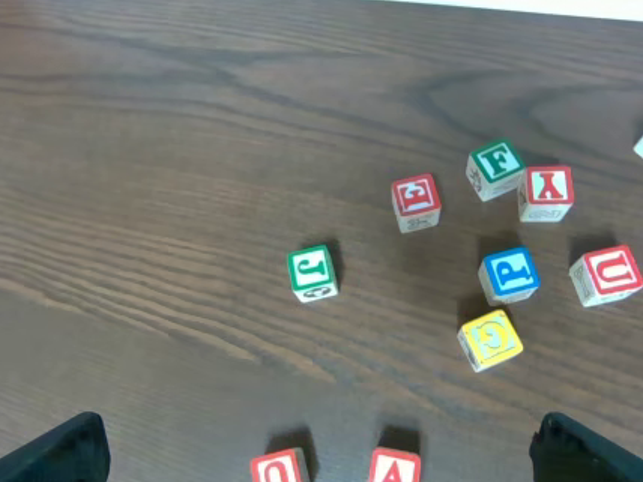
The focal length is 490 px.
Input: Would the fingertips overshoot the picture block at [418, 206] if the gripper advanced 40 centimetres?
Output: Yes
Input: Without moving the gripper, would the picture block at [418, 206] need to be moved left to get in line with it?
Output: Yes
